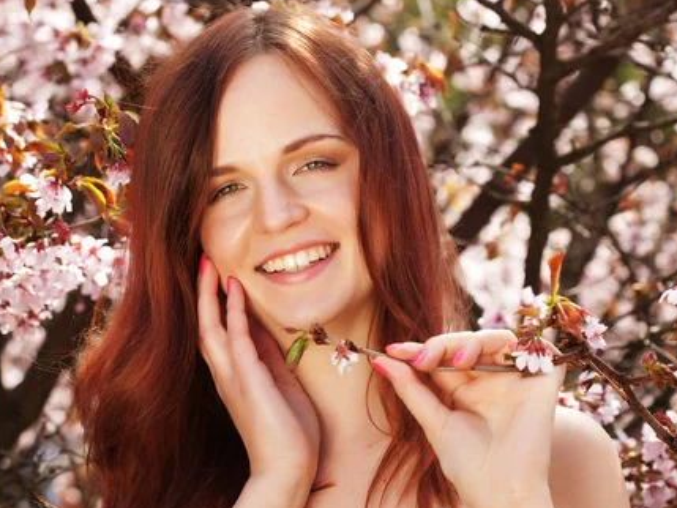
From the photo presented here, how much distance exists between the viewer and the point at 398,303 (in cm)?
210

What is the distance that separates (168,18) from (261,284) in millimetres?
1476

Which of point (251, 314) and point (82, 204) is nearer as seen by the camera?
point (251, 314)

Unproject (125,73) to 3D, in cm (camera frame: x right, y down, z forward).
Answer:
(-52, -44, 314)

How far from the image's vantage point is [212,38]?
2194 millimetres

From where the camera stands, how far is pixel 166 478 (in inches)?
90.8

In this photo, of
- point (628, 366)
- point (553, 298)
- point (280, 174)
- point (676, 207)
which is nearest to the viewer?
point (553, 298)

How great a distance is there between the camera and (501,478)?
1758mm

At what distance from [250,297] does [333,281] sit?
205mm

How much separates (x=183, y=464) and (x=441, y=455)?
0.64 m

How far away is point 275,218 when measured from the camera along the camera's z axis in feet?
6.47

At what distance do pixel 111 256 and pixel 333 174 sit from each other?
0.69 meters

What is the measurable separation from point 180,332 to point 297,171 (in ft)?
1.37

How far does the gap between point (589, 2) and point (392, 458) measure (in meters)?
1.26

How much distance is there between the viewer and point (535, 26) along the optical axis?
370 cm

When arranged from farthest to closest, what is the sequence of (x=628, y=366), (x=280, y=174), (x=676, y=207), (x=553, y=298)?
(x=676, y=207) > (x=628, y=366) > (x=280, y=174) > (x=553, y=298)

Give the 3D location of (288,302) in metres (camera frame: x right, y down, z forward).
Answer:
(-0.08, 0.07, 2.01)

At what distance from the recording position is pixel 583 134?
416 centimetres

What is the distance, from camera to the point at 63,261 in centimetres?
241

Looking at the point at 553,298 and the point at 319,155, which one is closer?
the point at 553,298

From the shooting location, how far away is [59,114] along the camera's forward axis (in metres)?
3.55

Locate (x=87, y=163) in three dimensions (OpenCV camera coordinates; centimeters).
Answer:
(-57, -21, 294)

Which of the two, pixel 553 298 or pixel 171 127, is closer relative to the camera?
pixel 553 298
